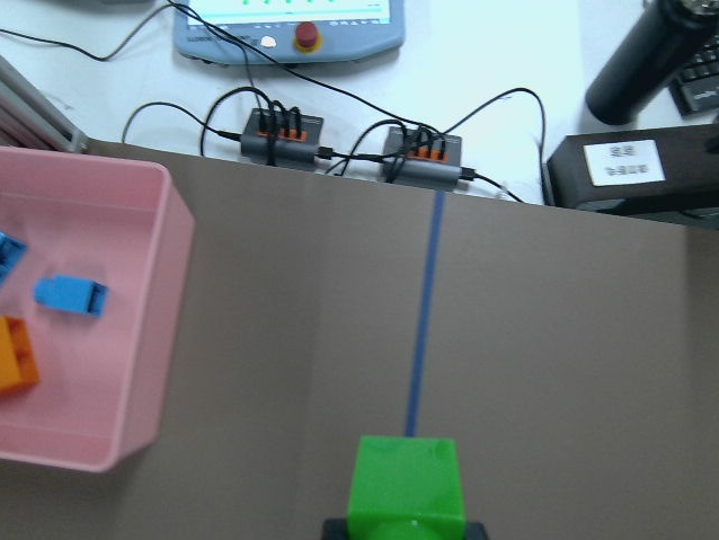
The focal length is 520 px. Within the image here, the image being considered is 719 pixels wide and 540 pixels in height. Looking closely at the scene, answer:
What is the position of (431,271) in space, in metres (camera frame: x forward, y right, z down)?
(0.515, 0.071, 0.001)

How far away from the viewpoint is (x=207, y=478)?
1.540ft

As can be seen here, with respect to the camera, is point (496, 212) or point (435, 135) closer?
point (496, 212)

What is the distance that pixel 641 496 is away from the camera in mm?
468

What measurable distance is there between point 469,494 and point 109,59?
27.05 inches

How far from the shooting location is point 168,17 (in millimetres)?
709

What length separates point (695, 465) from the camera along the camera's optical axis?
0.474 metres

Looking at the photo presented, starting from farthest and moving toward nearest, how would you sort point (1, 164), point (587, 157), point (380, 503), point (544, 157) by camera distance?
point (544, 157)
point (587, 157)
point (1, 164)
point (380, 503)

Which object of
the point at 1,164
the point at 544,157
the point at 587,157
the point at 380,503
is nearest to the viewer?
the point at 380,503

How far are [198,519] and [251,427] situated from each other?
8.9 centimetres

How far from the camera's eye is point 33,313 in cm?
50.5

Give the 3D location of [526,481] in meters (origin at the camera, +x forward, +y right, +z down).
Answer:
(0.470, 0.151, 0.191)

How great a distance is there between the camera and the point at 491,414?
1.588ft

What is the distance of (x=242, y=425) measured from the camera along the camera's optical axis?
48.0cm

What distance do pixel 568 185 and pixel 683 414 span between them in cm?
26.5

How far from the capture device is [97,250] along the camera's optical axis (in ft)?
1.703

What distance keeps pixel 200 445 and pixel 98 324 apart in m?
0.154

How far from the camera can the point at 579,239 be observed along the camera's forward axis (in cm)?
52.4

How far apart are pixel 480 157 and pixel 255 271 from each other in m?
0.325

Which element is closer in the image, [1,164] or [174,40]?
[1,164]

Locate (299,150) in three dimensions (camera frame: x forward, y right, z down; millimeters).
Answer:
(624, -72, -143)

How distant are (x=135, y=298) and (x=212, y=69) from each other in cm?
34.6
